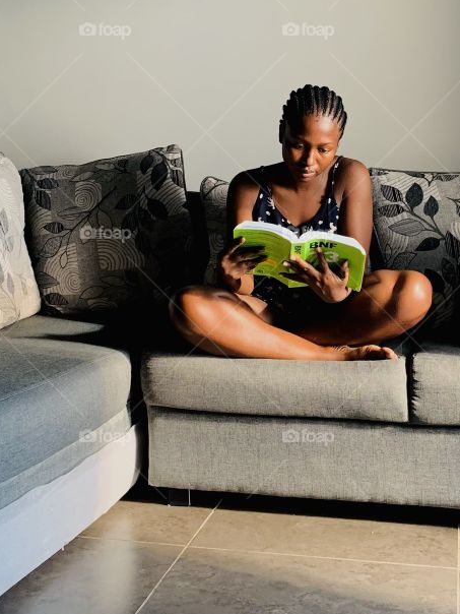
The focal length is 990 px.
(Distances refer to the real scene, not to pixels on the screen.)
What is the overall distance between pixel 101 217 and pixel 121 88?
2.22ft

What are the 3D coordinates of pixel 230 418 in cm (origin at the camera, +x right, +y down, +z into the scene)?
(0, 28, 260)

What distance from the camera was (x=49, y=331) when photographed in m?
2.83

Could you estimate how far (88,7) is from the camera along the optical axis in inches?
141

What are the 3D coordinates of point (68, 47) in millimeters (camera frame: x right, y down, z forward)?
(-599, -959, 3626)

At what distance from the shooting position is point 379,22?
3.33 m

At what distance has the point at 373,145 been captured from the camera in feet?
11.1

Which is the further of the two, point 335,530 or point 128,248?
point 128,248

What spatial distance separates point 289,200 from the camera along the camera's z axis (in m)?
2.86

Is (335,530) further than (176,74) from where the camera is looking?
No

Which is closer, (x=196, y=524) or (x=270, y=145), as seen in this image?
(x=196, y=524)

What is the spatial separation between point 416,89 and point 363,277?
106cm

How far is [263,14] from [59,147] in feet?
2.98

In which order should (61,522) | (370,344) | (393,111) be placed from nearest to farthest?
(61,522)
(370,344)
(393,111)

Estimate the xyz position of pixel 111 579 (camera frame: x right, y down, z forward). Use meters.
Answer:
(-0.25, 0.57, 2.21)

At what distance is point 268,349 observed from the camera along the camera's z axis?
257 cm

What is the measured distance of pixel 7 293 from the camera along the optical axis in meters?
2.90

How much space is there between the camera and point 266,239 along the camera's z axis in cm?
246

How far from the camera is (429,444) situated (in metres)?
2.47

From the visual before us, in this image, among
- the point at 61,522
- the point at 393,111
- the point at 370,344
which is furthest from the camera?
the point at 393,111

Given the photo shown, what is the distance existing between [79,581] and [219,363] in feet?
2.09

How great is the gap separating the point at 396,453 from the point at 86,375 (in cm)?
78

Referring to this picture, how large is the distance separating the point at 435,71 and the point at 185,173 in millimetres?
930
